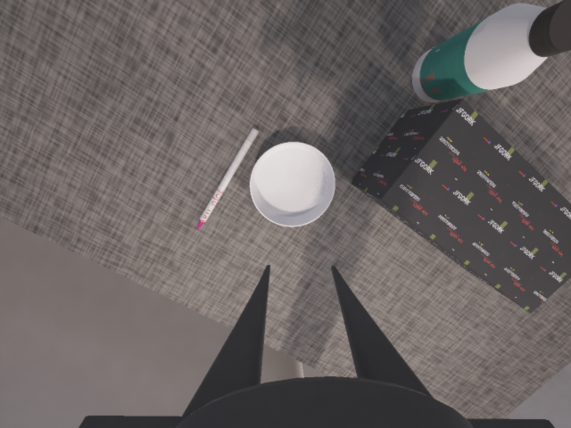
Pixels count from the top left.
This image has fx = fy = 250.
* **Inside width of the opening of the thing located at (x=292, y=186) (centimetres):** 9.6
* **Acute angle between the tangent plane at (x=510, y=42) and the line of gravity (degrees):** 30
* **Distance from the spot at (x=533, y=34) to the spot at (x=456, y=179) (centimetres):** 10.7
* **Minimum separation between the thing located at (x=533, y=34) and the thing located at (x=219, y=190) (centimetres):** 18.4
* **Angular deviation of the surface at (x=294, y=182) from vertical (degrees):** 90
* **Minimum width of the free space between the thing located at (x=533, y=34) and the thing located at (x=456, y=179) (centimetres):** 2.0
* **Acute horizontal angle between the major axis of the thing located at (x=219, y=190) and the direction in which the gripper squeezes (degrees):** 58
